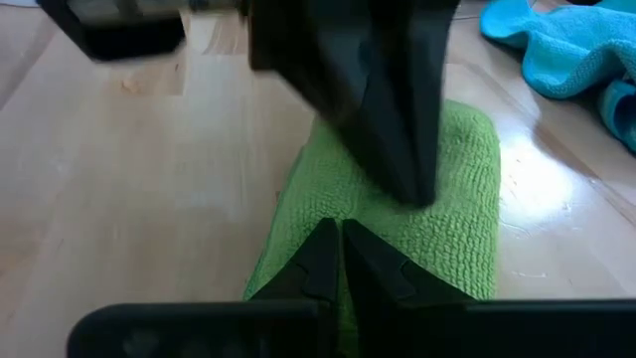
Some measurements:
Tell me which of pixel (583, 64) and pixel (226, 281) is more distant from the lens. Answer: Pixel (583, 64).
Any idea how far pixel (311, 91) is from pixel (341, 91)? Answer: 1.8 cm.
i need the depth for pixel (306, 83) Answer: 10.7 cm.
